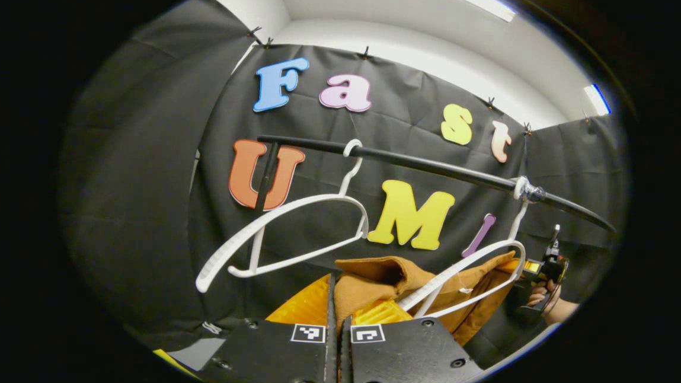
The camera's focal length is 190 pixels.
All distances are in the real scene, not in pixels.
From the point at (335,213), how far is the point at (444,99)?

They're about 75.5cm apart.

Tell me if the point at (410,147) is beyond 40cm from the camera.

yes

Tell me the distance from the camera to the point at (394,107).

Roughly 68.2cm from the viewpoint.

camera distance: the point at (444,99) less than the point at (369,283)?

no

Quick one: depth of the point at (429,194)?

The camera is 66.5cm from the point at (429,194).

Please tell me the depth of the point at (335,213) as seen from the camera.

I'd say 65.3cm.

From this vantage point, how far off is the point at (413,84)?

That's 68.1cm.

From the point at (429,194), how far is the point at (394,107)?

Roughly 42.6cm in a straight line.

